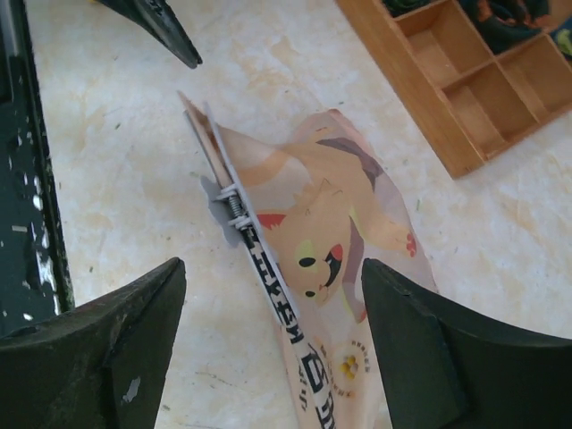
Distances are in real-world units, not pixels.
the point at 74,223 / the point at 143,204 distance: 59 mm.
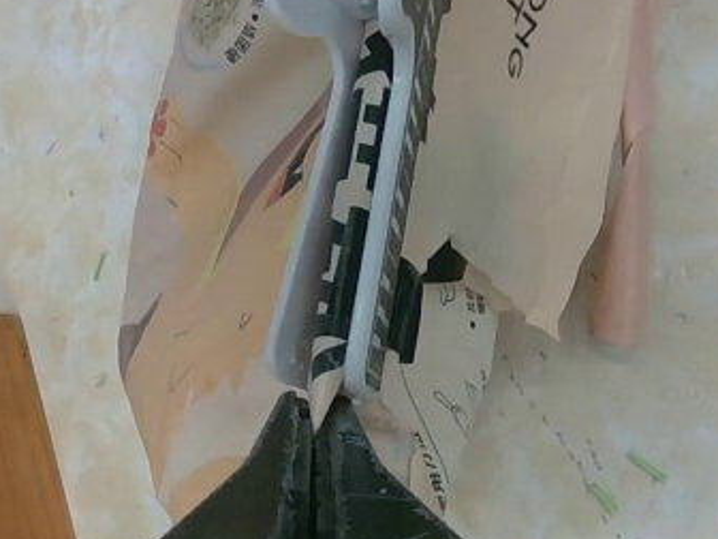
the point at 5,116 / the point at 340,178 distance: 297 mm.
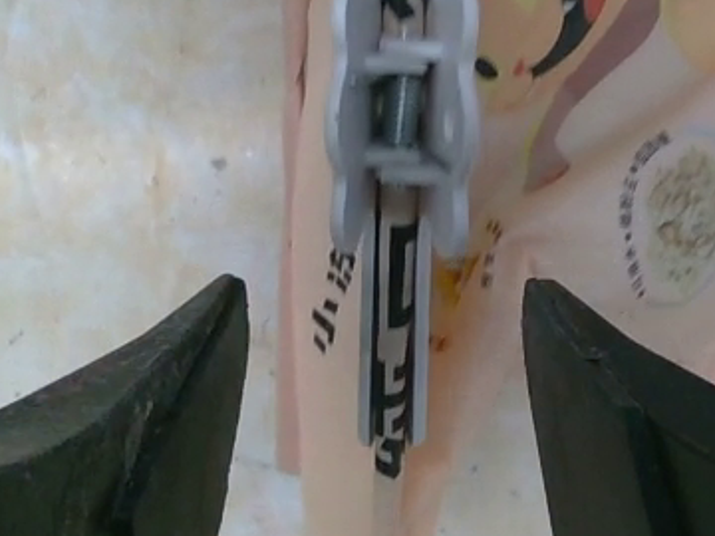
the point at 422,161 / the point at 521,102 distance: 74 mm.
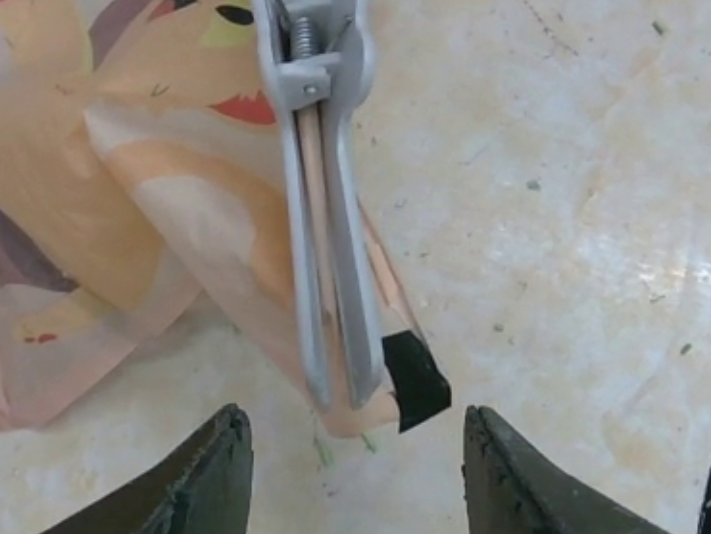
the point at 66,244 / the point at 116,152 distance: 49 mm.
